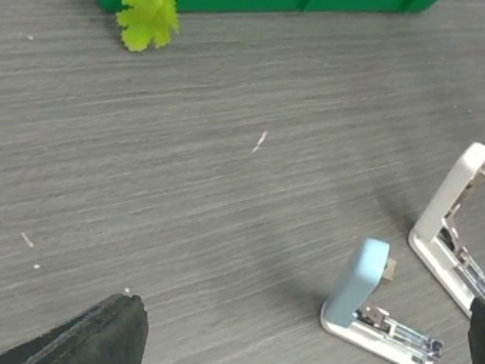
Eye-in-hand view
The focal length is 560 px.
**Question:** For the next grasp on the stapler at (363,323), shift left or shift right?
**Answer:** Right.

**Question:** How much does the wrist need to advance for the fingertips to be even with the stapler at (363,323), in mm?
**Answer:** 136 millimetres.

